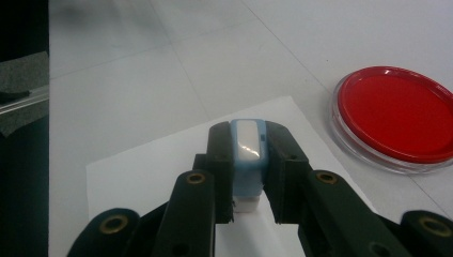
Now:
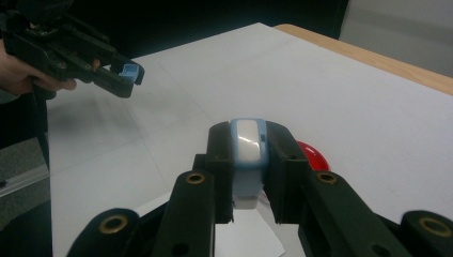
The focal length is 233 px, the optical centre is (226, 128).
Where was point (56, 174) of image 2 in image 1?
[57, 78]
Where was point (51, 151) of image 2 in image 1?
[52, 49]
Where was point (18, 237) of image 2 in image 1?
[24, 150]
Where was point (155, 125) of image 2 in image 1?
[190, 30]
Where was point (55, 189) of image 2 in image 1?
[55, 97]
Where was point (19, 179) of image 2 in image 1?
[42, 91]
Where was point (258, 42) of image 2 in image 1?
out of view
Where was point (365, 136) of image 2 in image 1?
out of view
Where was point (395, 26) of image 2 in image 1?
out of view
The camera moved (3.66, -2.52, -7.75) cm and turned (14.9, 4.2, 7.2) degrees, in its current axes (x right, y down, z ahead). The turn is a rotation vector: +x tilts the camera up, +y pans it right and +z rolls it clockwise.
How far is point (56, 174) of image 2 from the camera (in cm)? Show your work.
In image 1: (57, 78)
Lens distortion: small
Without the rotation = (57, 78) rotated by (-14.9, -4.2, -7.2) degrees = (30, 162)
Shift in x = 30 - 56 = -26 px
Pixels from centre = 30 - 226 = -196 px
Depth = (focal length * move right - pixels from centre * move ahead) / shift = (233 * 3.66 - (-196) * (-7.75)) / (-26) = (852.78 - 1519) / (-26) = -666.22 / (-26) = 25.6 cm
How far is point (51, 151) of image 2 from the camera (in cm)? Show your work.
In image 1: (52, 49)
Lens distortion: small
Without the rotation = (52, 49) rotated by (-14.9, -4.2, -7.2) degrees = (27, 133)
Shift in x = 27 - 51 = -24 px
Pixels from centre = 27 - 226 = -199 px
Depth = (focal length * move right - pixels from centre * move ahead) / shift = (233 * 3.66 - (-199) * (-7.75)) / (-24) = (852.78 - 1542.25) / (-24) = -689.47 / (-24) = 28.7 cm
